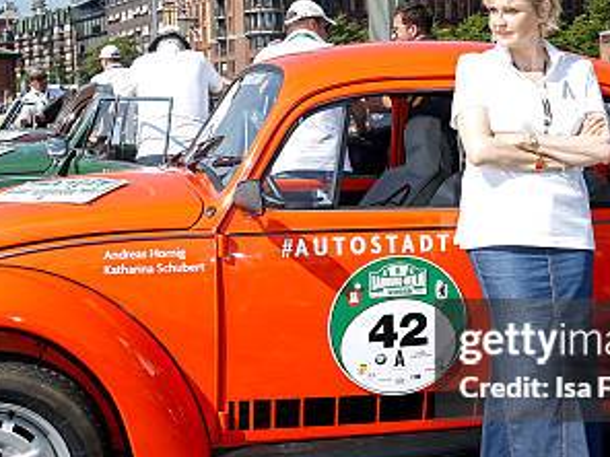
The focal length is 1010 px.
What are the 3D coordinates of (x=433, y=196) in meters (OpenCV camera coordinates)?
(0.52, -0.13, 4.03)

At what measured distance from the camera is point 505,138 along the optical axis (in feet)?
11.1

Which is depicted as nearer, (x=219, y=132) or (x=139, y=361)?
(x=139, y=361)

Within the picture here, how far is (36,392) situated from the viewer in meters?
3.49

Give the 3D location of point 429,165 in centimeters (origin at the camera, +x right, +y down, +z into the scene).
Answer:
(51, -26, 411)

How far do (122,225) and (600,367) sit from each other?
1961mm

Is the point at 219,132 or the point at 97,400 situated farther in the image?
the point at 219,132

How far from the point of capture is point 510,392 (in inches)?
142

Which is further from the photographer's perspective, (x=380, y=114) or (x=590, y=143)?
(x=380, y=114)

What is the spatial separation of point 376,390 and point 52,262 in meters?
1.31

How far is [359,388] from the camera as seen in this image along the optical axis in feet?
12.7

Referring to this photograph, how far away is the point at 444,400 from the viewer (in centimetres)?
397

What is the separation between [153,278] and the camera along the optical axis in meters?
3.71

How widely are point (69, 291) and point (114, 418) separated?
49cm

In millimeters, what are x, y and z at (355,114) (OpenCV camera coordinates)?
(205, -463, 4079)

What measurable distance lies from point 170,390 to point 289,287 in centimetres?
58

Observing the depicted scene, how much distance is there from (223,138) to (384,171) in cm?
71

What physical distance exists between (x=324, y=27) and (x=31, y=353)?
4.27m

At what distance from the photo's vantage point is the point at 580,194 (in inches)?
138

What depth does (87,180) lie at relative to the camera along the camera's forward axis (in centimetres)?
442

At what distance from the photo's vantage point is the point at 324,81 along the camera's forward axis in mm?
4026
